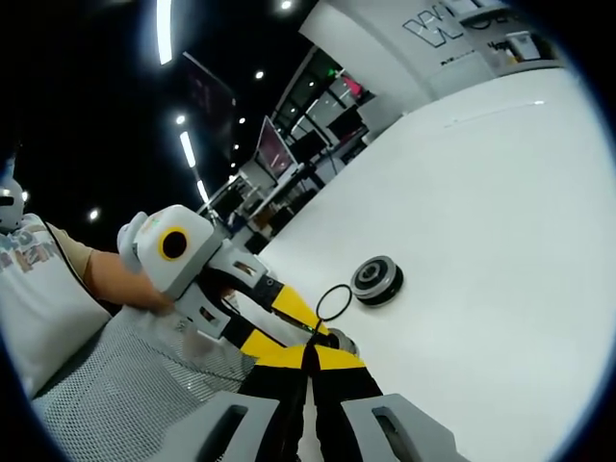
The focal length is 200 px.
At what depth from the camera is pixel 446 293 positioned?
0.115 metres

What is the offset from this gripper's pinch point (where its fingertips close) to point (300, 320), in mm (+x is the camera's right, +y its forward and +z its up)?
(-11, 12, 7)

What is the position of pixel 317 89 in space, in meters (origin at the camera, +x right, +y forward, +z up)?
(0.101, 2.690, 2.570)

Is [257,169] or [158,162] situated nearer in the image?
[158,162]

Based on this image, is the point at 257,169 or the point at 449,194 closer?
the point at 449,194

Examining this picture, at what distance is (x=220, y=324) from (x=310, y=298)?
11.6 centimetres

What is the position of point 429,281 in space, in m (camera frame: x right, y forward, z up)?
(0.090, 0.133, -0.029)

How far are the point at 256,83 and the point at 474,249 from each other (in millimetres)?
3474

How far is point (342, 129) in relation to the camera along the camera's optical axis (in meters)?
2.549

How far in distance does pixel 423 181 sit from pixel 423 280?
0.175 metres

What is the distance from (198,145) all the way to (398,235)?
356.8 cm

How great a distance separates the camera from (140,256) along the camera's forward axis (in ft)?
0.398

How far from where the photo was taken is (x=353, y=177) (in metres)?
0.524

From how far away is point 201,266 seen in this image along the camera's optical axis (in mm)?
169

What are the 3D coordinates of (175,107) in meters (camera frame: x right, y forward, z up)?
(-1.654, 1.651, 1.656)

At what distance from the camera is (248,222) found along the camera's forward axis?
3.519 meters

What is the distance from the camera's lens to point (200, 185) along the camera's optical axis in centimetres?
369.9

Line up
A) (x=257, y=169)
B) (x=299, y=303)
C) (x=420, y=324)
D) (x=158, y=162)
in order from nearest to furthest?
(x=420, y=324)
(x=299, y=303)
(x=158, y=162)
(x=257, y=169)

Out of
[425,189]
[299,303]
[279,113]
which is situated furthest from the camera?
[279,113]

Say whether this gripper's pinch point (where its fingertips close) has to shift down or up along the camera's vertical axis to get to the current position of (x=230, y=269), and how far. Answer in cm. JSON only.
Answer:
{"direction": "up", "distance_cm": 3.8}

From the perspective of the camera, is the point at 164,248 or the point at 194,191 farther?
the point at 194,191

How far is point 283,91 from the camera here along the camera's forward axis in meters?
2.960

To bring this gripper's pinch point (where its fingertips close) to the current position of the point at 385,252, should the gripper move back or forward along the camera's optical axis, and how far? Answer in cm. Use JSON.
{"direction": "forward", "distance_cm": 7.4}

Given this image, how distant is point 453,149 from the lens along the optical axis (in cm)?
24.4

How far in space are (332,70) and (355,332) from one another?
3.425m

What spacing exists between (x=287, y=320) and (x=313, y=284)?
0.350 ft

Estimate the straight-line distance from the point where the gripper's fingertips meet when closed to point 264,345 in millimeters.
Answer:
38
